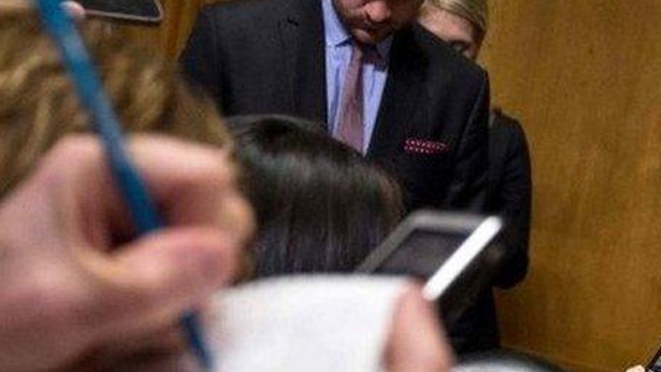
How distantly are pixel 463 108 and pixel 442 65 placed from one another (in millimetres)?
73

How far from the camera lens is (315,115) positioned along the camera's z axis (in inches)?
108

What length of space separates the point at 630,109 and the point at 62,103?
3.22m

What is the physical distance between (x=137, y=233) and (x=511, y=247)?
3075 millimetres

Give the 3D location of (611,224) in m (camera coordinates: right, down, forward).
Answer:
(0.57, 0.08, 3.78)

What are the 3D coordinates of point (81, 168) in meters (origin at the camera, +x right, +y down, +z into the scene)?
(-0.07, 0.00, 0.51)

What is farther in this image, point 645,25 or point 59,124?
point 645,25

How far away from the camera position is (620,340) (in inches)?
148

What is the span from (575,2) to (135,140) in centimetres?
336

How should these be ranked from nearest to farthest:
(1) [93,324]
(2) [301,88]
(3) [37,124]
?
1. (1) [93,324]
2. (3) [37,124]
3. (2) [301,88]

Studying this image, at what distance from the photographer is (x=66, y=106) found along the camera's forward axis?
61 centimetres

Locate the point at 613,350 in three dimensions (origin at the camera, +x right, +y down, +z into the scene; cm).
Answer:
(57, 33, 378)

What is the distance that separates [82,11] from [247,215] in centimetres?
75

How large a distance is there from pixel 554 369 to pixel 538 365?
0.06 feet

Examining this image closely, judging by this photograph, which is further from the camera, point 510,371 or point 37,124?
point 510,371

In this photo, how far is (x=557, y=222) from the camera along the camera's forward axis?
152 inches

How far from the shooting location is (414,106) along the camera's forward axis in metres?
2.84

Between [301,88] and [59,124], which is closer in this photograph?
[59,124]

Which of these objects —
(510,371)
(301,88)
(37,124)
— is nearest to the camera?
(37,124)

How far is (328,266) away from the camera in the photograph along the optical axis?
1.11 m

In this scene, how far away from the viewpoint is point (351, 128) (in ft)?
9.20

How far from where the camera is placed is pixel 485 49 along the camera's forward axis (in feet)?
13.0

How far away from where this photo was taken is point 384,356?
23.3 inches
